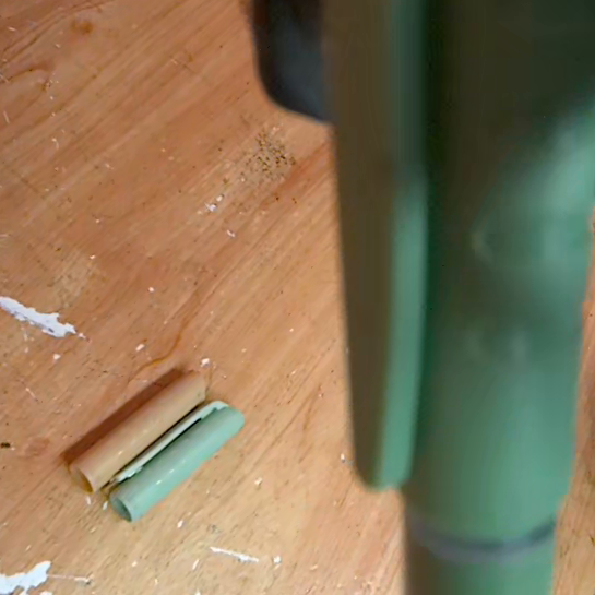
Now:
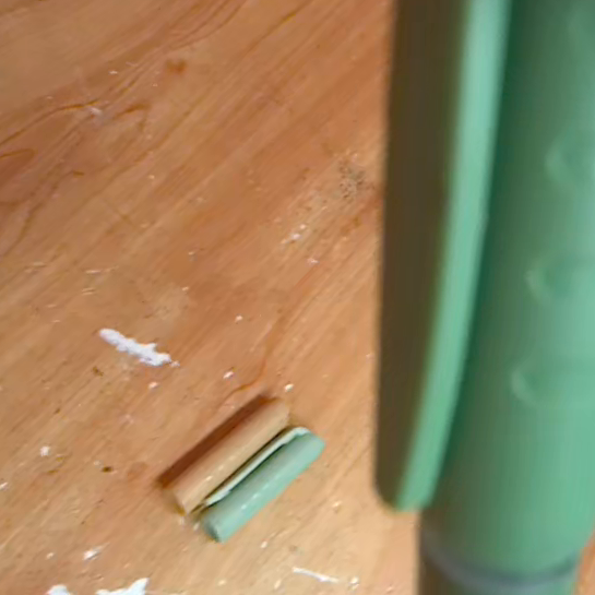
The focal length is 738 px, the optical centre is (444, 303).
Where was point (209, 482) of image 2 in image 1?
[119, 457]
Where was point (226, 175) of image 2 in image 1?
[137, 142]
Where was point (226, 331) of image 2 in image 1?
[137, 302]
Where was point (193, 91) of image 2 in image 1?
[101, 54]
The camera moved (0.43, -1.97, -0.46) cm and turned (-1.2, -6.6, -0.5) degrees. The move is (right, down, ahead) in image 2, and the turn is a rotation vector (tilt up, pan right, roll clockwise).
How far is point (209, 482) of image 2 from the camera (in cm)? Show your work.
Same point in image 1: (119, 457)
Lens distortion: small, but non-square pixels can throw off triangulation
Depth by eye ~ 29.3 cm
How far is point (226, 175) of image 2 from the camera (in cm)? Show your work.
Same point in image 1: (137, 142)
Lens distortion: small, but non-square pixels can throw off triangulation
Depth by eye ~ 35.3 cm
